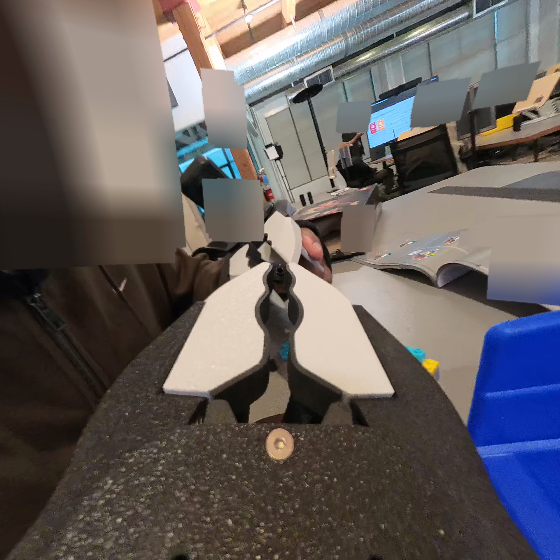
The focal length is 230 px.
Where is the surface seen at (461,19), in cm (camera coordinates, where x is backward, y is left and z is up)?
(-452.4, -350.2, 501.2)

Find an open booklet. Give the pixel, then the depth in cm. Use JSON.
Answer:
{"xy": [424, 257], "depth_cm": 30.5}

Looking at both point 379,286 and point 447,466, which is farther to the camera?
point 379,286

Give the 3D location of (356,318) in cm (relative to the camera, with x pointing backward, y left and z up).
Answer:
(-9.0, -2.9, -1.5)

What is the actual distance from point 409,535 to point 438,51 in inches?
302.74

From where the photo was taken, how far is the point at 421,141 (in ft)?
6.201

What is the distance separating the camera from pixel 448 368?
7.19 inches

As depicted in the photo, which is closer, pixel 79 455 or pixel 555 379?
pixel 79 455

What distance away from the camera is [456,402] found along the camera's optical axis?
15.9cm

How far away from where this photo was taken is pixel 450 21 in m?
4.467

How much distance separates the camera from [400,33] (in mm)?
4454

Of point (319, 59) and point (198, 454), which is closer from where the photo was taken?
point (198, 454)

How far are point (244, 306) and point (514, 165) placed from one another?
84.5cm

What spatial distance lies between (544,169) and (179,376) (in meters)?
0.767

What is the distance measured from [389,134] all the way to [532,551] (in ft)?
19.162

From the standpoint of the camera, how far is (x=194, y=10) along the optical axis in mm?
2460

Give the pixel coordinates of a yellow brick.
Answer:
(432, 367)

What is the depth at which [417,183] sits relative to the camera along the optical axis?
84.43 inches

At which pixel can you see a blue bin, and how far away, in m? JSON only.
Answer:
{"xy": [515, 394], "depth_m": 0.082}

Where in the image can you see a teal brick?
(419, 354)

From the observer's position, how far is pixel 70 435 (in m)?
0.195
